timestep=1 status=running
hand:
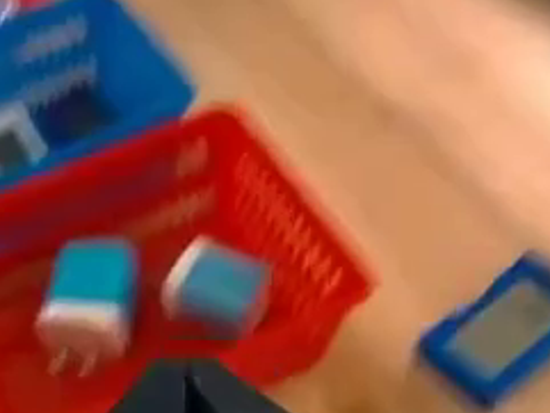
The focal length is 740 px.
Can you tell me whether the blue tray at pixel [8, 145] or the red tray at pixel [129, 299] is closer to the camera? the red tray
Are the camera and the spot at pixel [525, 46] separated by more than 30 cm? yes
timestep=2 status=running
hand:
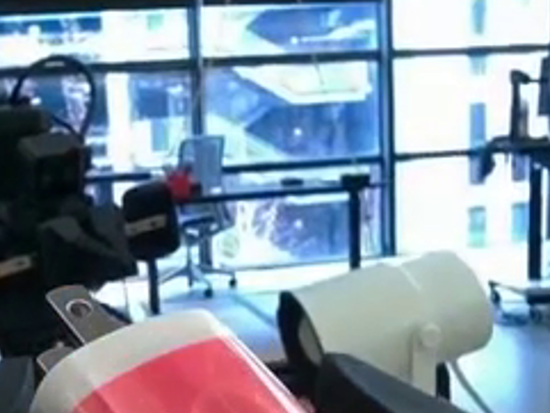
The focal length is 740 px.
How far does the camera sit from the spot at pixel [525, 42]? roughly 505.0 cm
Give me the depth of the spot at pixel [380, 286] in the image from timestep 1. roughly 32.9 cm
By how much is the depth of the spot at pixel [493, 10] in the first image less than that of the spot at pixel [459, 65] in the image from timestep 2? 452.2 cm
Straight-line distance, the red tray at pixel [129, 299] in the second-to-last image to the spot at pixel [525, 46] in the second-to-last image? roughly 25.9 cm
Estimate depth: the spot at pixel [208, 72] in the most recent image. roughly 457.1 cm
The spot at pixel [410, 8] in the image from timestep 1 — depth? roughly 45.7 cm
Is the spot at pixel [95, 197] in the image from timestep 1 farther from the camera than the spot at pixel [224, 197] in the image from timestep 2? no
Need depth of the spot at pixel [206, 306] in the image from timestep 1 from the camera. roughly 28.9 cm
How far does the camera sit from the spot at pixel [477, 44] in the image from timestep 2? roughly 498.7 cm
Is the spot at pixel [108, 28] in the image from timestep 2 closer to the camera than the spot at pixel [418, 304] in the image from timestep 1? no
